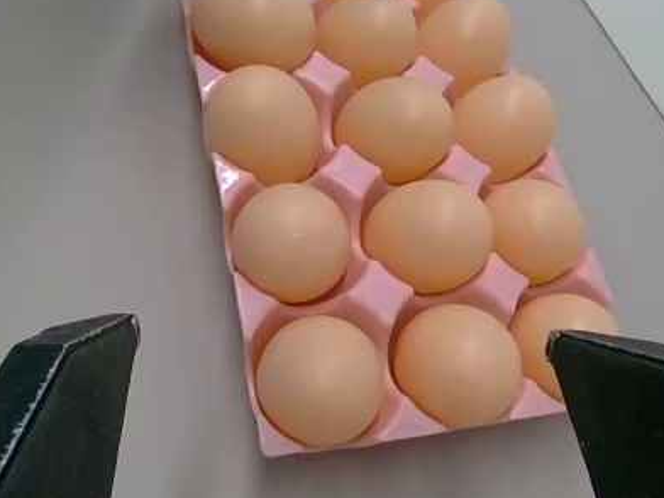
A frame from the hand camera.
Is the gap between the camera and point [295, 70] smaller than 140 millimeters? No.
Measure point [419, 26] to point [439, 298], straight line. Approximately 14.0 centimeters.
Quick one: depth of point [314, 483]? Depth: 21.2 centimeters.
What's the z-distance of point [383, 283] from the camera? It's about 21.7 centimeters away.
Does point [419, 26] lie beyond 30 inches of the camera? No.
